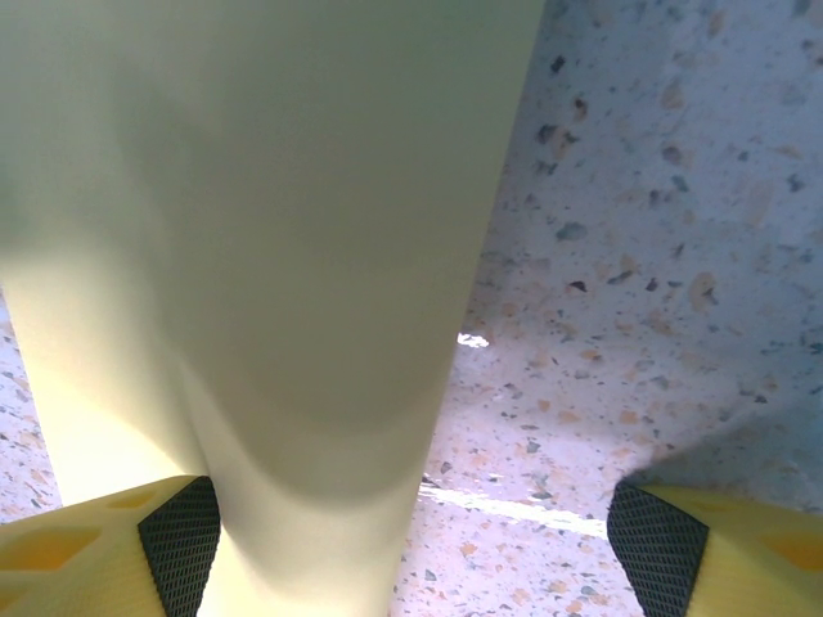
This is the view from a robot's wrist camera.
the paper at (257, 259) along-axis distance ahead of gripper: 7 mm
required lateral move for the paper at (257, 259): Left
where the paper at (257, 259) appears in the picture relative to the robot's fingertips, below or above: Above
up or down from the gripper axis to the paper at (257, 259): Up
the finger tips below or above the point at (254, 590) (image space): Above
